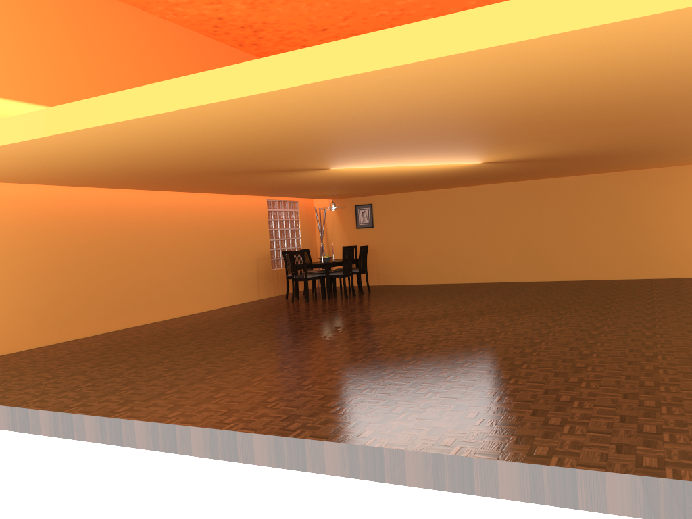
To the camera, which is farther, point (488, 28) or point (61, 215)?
point (61, 215)

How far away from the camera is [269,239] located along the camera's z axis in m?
10.5

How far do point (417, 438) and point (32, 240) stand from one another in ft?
17.4

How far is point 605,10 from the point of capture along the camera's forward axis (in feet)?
7.35

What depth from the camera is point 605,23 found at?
224 cm

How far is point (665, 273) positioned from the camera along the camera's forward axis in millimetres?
9285

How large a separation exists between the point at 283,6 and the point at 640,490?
7.64 m

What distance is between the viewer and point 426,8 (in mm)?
8674

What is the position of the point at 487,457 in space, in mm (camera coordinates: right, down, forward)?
(608, 849, 2573)

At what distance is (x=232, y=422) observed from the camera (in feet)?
10.9

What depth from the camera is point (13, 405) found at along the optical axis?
13.2ft

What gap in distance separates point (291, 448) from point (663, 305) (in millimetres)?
5150

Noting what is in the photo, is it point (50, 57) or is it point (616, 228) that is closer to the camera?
point (50, 57)

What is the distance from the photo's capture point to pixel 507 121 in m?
4.20

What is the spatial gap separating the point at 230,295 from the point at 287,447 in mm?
6681

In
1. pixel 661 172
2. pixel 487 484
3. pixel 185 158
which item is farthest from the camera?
pixel 661 172

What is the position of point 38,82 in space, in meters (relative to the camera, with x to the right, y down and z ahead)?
(-3.40, -1.96, 6.63)

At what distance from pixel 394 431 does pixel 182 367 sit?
97.6 inches

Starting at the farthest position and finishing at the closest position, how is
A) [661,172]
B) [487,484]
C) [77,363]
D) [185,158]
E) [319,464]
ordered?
[661,172]
[77,363]
[185,158]
[319,464]
[487,484]

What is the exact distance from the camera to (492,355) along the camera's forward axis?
181 inches

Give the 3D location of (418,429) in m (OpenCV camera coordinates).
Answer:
(0.36, 0.85, 2.99)

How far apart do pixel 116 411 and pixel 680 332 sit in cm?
442

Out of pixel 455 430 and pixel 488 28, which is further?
pixel 455 430
